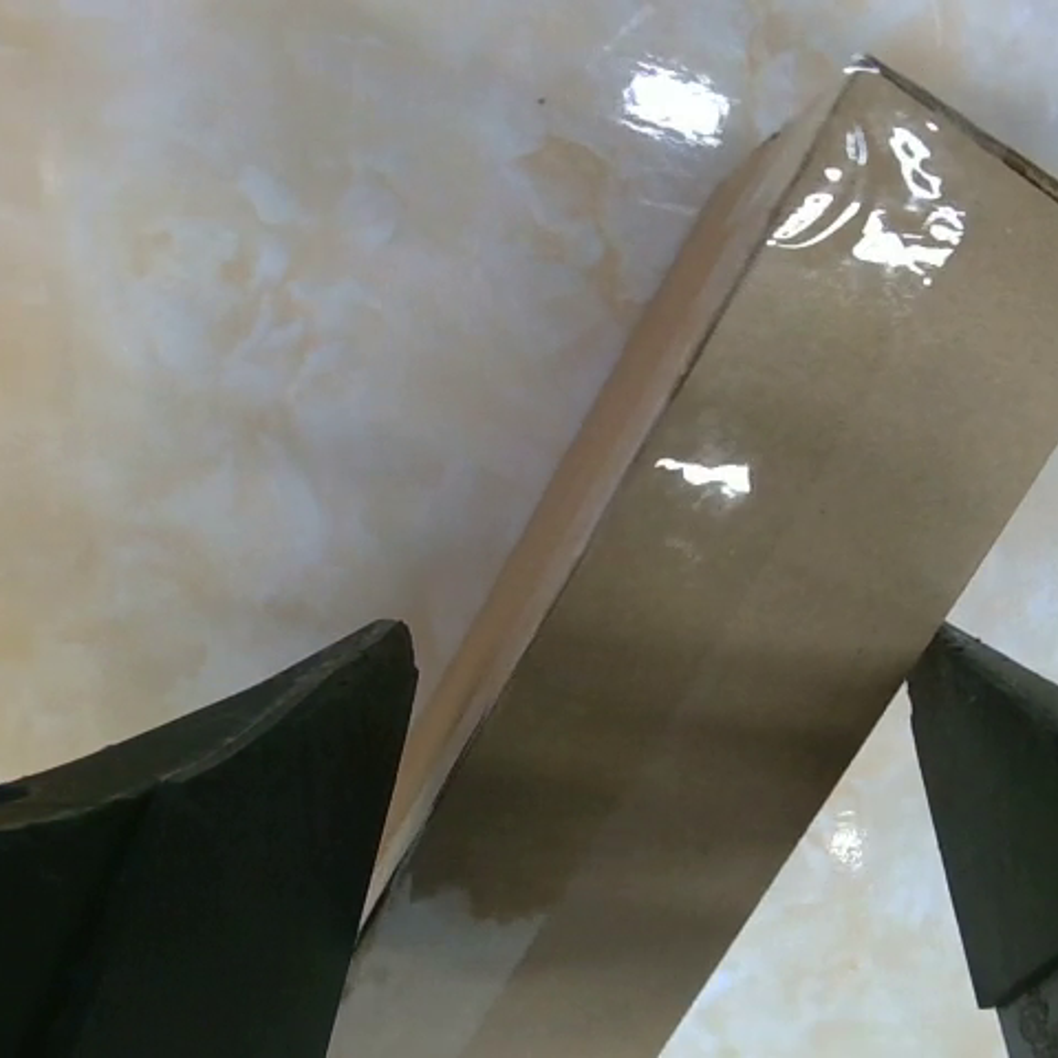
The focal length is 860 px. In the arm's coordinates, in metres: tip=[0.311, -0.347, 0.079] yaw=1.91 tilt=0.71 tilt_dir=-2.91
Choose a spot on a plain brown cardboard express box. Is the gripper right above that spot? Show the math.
Plain brown cardboard express box: pixel (891, 314)
Spot straight below the gripper: (656, 641)
Error right in the image: about 0.028 m
Error up in the image: about 0.053 m
Image right, in the arm's axes = (cos(yaw), sin(yaw)) = (cos(1.91), sin(1.91)) = (-0.333, 0.943)
Image up, in the arm's axes = (-sin(yaw), cos(yaw)) = (-0.943, -0.333)
Move = error right * image right + error up * image up = 0.028 * (-0.333, 0.943) + 0.053 * (-0.943, -0.333) = (-0.059, 0.009) m
Goal = tip + move = (0.311, -0.347) + (-0.059, 0.009) = (0.252, -0.338) m
Length of the move = sqrt((-0.059)^2 + 0.009^2) = 0.060 m
Lined up (within 0.02 m)? 0.060 >= 0.02, so no
